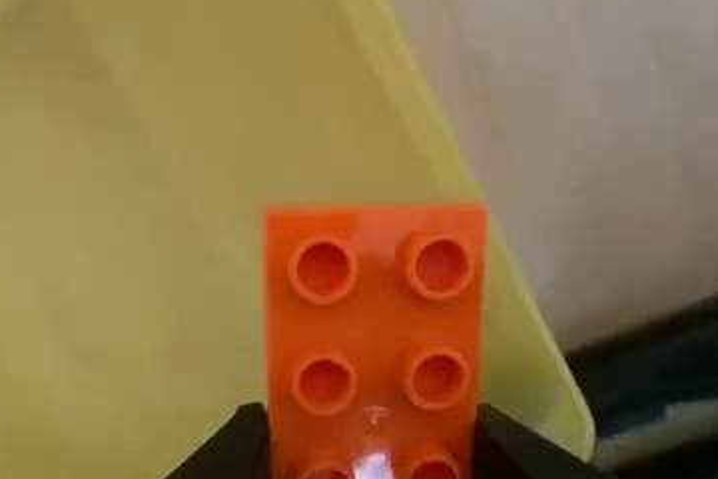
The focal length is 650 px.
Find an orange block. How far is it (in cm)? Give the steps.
Location: (373, 398)
Opposite edges: (268, 409), (475, 409)
Apparent size = 475 - 268 = 207 px
Actual size ≈ 3.1 cm
Distance from the camera = focal length * actual size / apparent size = 650 * 3.1 / 207 = 9.7 cm
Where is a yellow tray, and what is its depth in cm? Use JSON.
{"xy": [62, 258], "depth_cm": 21.9}
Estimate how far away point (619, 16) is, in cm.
17.6
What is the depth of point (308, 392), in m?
0.094
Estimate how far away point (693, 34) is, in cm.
17.6
